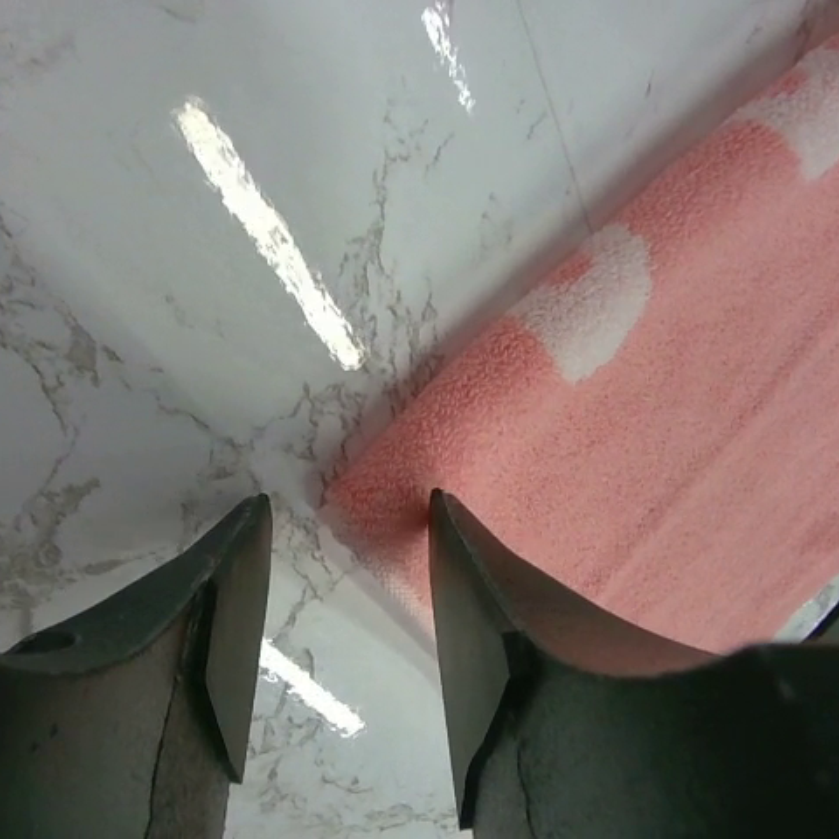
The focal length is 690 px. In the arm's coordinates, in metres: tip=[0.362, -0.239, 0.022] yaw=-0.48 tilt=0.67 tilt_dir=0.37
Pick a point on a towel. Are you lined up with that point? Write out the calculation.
Towel: pixel (672, 429)
Where the gripper would land, going straight down: (321, 482)
Gap right in the image: about 0.111 m
Gap up in the image: about -0.006 m, ignoring height (the point only appears above the landing spot because of the viewpoint)
Image right, in the arm's axes = (cos(yaw), sin(yaw)) = (cos(-0.48), sin(-0.48)) = (0.887, -0.462)
Image up, in the arm's axes = (-sin(yaw), cos(yaw)) = (0.462, 0.887)
Move = gap right * image right + gap up * image up = 0.111 * (0.887, -0.462) + (-0.006) * (0.462, 0.887) = (0.096, -0.057) m
Goal = tip + move = (0.362, -0.239) + (0.096, -0.057) = (0.458, -0.296) m
Length of the move = sqrt(0.096^2 + (-0.057)^2) = 0.112 m
Lined up (within 0.02 m)? 0.112 >= 0.02, so no
